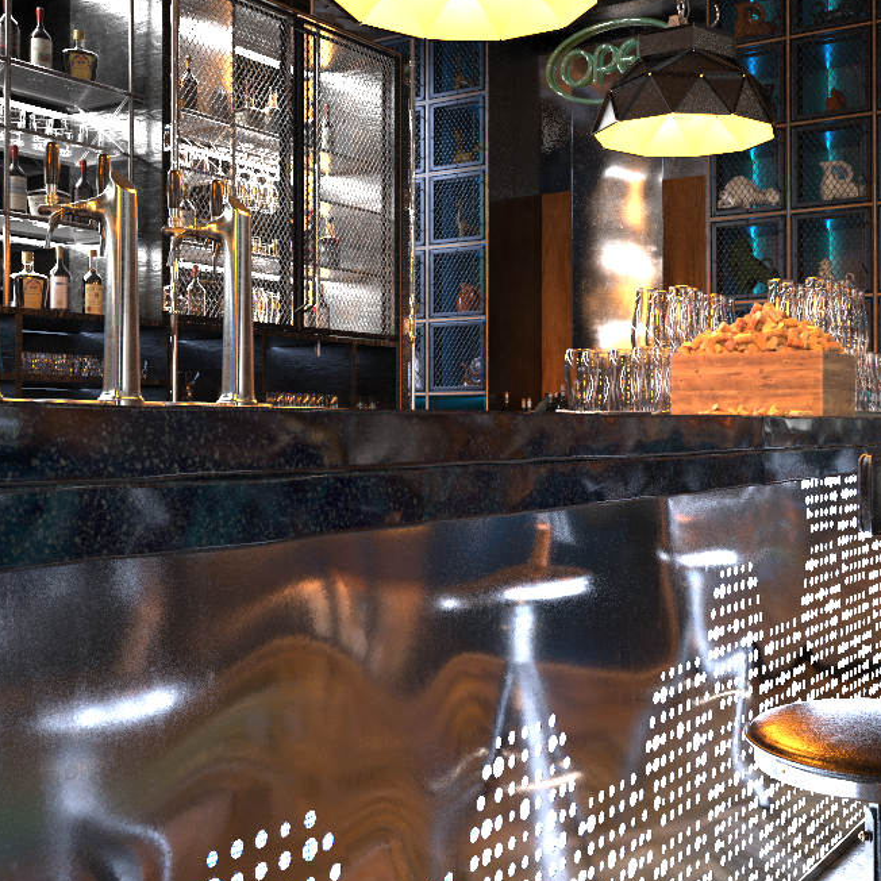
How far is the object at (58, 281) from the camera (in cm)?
482.3
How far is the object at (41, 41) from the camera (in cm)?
477.4
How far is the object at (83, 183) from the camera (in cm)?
490.8
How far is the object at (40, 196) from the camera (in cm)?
475.6
